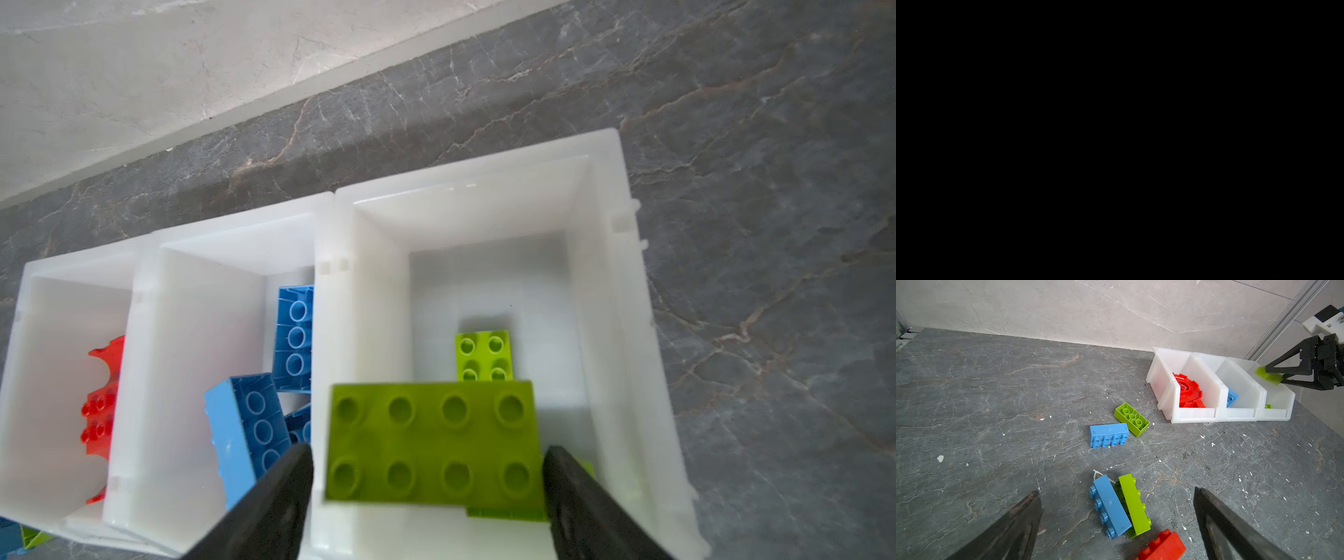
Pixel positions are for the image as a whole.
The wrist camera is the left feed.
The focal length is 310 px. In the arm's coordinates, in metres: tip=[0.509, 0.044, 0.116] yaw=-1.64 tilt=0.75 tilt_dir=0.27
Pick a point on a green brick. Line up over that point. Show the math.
Green brick: at (432, 446)
Spot straight below the gripper: (425, 458)
Offset right in the image ≈ 0.005 m
Offset up in the image ≈ 0.005 m
Image right, in the arm's axes = (cos(yaw), sin(yaw)) = (cos(-1.64), sin(-1.64)) = (-0.069, -0.998)
Image up, in the arm's axes = (-sin(yaw), cos(yaw)) = (0.998, -0.069)
Move = offset right × image right + offset up × image up = 0.005 × (-0.069, -0.998) + 0.005 × (0.998, -0.069) = (0.005, -0.005) m
Target = tip + move = (0.509, 0.044) + (0.005, -0.005) = (0.514, 0.039) m
Length of the move = √(0.005² + (-0.005)²) = 0.007 m
Lined up before the move (within 0.02 m)? 0.007 < 0.02, so yes
